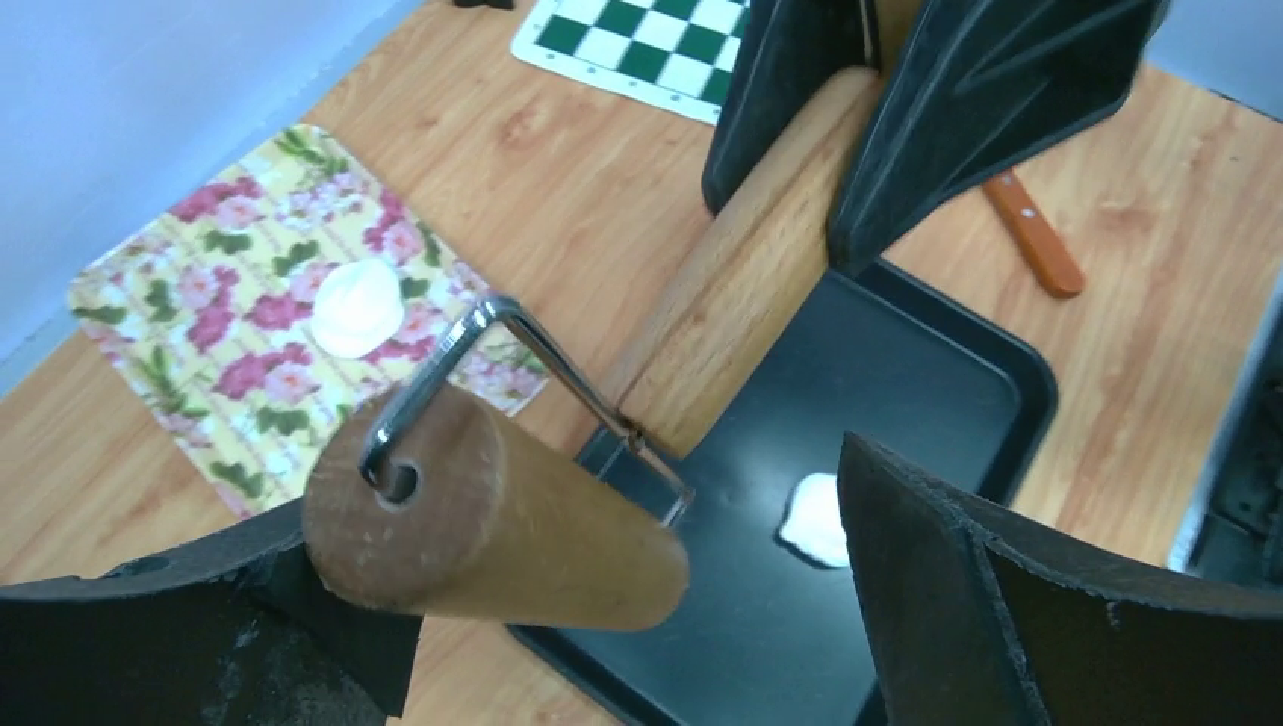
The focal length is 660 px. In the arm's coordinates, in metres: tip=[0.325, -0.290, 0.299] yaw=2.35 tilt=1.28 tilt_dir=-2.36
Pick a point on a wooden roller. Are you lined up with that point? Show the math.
Wooden roller: at (751, 273)
Where the gripper would land, going straight down: (647, 445)
Error right in the image ≈ 0.019 m
Error up in the image ≈ 0.022 m
Image right, in the arm's axes = (cos(yaw), sin(yaw)) = (cos(2.35), sin(2.35)) = (-0.703, 0.711)
Image up, in the arm's axes = (-sin(yaw), cos(yaw)) = (-0.711, -0.703)
Move = error right × image right + error up × image up = 0.019 × (-0.703, 0.711) + 0.022 × (-0.711, -0.703) = (-0.029, -0.002) m
Goal = tip + move = (0.325, -0.290) + (-0.029, -0.002) = (0.296, -0.292) m
Distance to move = √((-0.029)² + (-0.002)²) = 0.029 m
Lined up (within 0.02 m)? 0.029 ≥ 0.02, so no
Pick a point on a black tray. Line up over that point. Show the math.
Black tray: at (888, 366)
Where the gripper would land, going straight down: (647, 445)
Error right in the image ≈ 0.166 m
Error up in the image ≈ 0.135 m
Image right, in the arm's axes = (cos(yaw), sin(yaw)) = (cos(2.35), sin(2.35)) = (-0.703, 0.711)
Image up, in the arm's axes = (-sin(yaw), cos(yaw)) = (-0.711, -0.703)
Move = error right × image right + error up × image up = 0.166 × (-0.703, 0.711) + 0.135 × (-0.711, -0.703) = (-0.213, 0.023) m
Goal = tip + move = (0.325, -0.290) + (-0.213, 0.023) = (0.112, -0.267) m
Distance to move = √((-0.213)² + 0.023²) = 0.214 m
Lined up before the move (within 0.02 m)? 0.214 ≥ 0.02, so no
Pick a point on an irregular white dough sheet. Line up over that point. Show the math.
Irregular white dough sheet: at (813, 530)
Where the gripper would land, going straight down: (647, 445)
Error right in the image ≈ 0.102 m
Error up in the image ≈ 0.020 m, ignoring height (the point only appears below the landing spot because of the viewpoint)
Image right, in the arm's axes = (cos(yaw), sin(yaw)) = (cos(2.35), sin(2.35)) = (-0.703, 0.711)
Image up, in the arm's axes = (-sin(yaw), cos(yaw)) = (-0.711, -0.703)
Move = error right × image right + error up × image up = 0.102 × (-0.703, 0.711) + 0.020 × (-0.711, -0.703) = (-0.086, 0.058) m
Goal = tip + move = (0.325, -0.290) + (-0.086, 0.058) = (0.239, -0.232) m
Distance to move = √((-0.086)² + 0.058²) = 0.104 m
Lined up before the move (within 0.02 m)? 0.104 ≥ 0.02, so no
